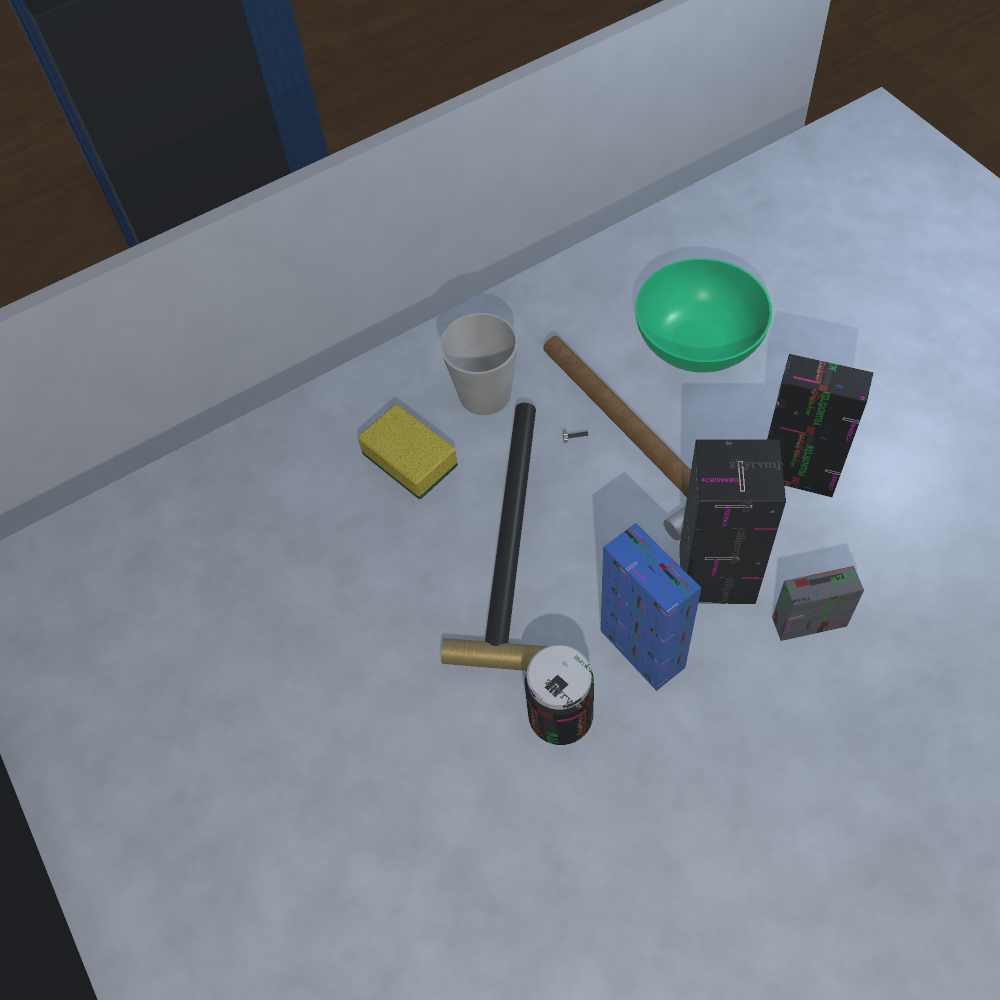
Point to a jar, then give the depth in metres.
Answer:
(559,694), 1.050 metres

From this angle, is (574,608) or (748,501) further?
(574,608)

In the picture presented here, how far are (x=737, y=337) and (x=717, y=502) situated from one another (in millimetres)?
418

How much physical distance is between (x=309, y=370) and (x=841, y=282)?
0.73m

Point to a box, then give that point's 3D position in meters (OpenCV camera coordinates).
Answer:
(817, 421), at (0.328, -0.081, 1.166)

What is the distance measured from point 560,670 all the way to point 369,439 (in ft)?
1.30

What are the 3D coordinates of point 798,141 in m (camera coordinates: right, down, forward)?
(0.416, -0.499, 1.570)

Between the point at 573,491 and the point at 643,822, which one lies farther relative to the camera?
the point at 573,491

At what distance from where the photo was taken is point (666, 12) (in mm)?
1475

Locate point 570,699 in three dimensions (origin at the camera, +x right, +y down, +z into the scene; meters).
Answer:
(0.065, 0.185, 1.047)

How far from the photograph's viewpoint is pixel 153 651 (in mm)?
1222

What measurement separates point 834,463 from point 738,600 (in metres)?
0.18

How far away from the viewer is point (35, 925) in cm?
98.8

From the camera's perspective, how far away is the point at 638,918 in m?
1.05

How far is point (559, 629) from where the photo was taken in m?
1.21

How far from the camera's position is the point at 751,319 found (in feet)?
4.53

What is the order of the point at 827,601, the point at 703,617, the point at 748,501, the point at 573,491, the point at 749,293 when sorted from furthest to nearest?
the point at 749,293 → the point at 573,491 → the point at 703,617 → the point at 827,601 → the point at 748,501

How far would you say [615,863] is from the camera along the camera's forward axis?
1076 millimetres

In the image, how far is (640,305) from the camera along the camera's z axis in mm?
1372
